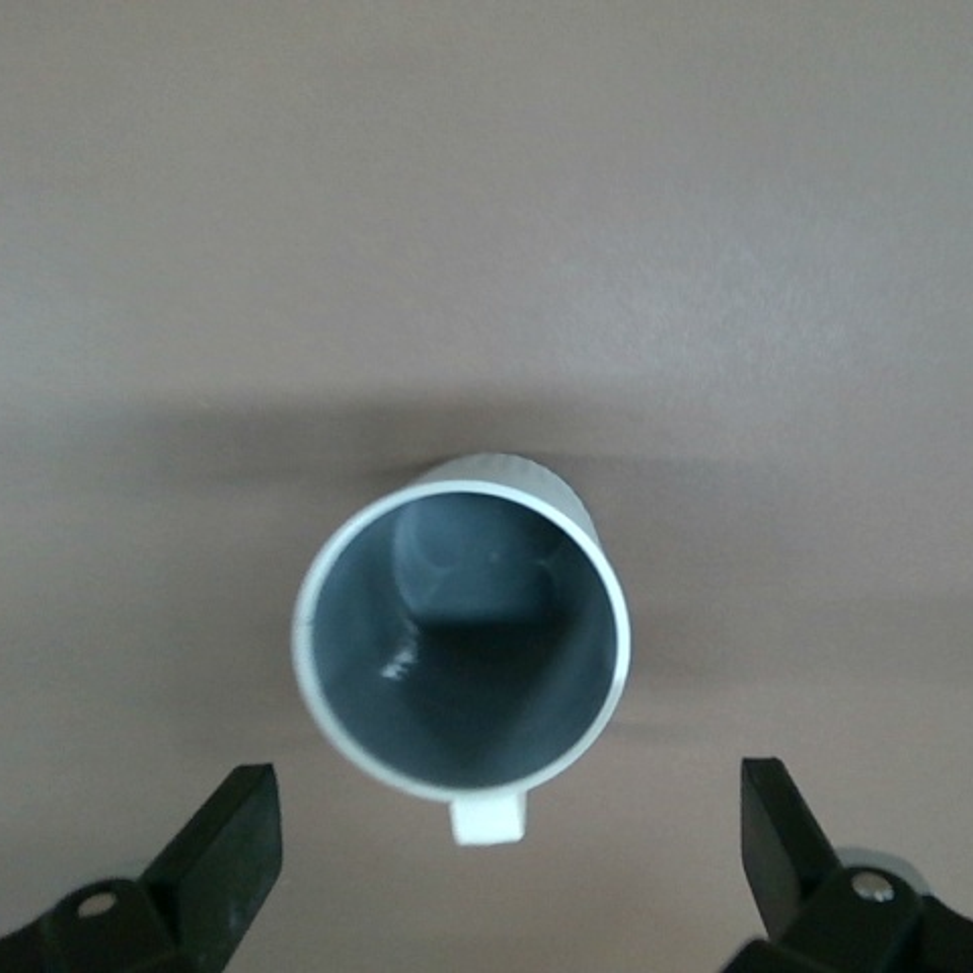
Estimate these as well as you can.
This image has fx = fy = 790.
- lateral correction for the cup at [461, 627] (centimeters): left by 2.4
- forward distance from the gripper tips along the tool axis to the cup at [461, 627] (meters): 0.118
